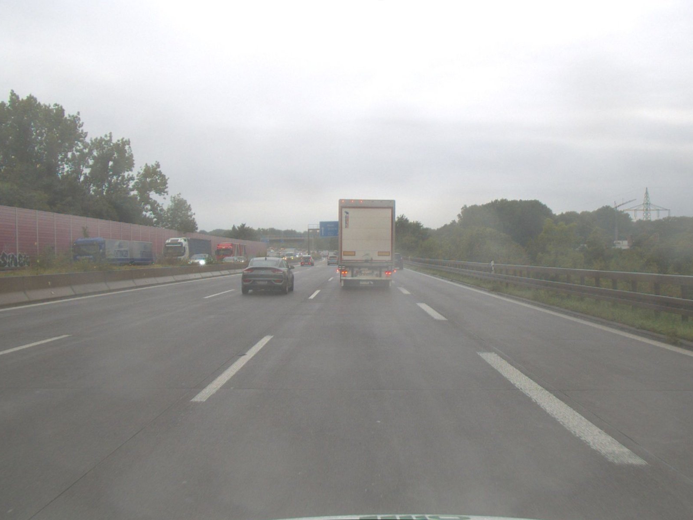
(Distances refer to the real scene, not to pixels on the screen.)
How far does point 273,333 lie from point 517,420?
8.06 metres

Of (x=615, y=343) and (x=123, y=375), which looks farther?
(x=615, y=343)

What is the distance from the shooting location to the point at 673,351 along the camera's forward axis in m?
11.6

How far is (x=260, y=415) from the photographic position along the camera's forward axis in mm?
6888

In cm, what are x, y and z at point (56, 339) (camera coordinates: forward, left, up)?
(1303, 528, -139)

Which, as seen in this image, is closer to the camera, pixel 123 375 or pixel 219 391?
pixel 219 391

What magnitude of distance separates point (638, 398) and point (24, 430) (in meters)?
6.23

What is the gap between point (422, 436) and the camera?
6011 millimetres

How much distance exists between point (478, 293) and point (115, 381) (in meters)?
23.1

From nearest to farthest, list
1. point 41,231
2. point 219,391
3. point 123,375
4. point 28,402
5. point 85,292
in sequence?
point 28,402 → point 219,391 → point 123,375 → point 85,292 → point 41,231

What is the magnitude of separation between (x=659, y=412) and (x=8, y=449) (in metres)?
6.01

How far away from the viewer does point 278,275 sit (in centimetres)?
2611

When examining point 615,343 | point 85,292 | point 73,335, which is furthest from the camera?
point 85,292

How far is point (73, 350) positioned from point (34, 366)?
1760mm

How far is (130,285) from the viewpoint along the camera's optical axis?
105 feet

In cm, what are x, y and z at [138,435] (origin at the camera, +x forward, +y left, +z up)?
(615, 180, -145)

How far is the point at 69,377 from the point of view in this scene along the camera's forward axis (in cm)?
910

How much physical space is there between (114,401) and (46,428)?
1.22 m

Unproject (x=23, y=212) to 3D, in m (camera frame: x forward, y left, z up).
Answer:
(66.02, 29.84, 4.21)

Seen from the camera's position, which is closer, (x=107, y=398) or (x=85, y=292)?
(x=107, y=398)

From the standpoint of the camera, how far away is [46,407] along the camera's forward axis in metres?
7.24

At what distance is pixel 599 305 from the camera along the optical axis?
18.6 meters

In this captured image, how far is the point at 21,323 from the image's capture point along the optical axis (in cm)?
1586
